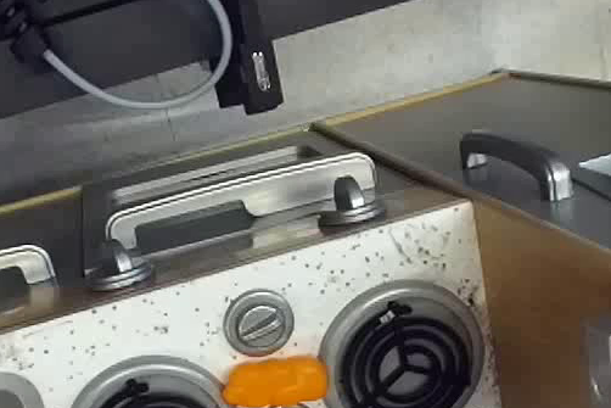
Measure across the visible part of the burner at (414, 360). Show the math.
Real span ≈ 11.8 cm
Edge pixels: (324, 360), (481, 360)
Apparent span = 481 − 324 = 157 px
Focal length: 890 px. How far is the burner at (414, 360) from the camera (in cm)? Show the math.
Depth = focal length × real span ÷ apparent span = 890 × 11.8 ÷ 157 = 66.9 cm
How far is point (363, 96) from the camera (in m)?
1.23
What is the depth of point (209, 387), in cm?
67.7
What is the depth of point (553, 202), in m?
0.60
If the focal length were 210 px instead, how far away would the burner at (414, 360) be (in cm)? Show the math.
Depth = focal length × real span ÷ apparent span = 210 × 11.8 ÷ 157 = 15.8 cm
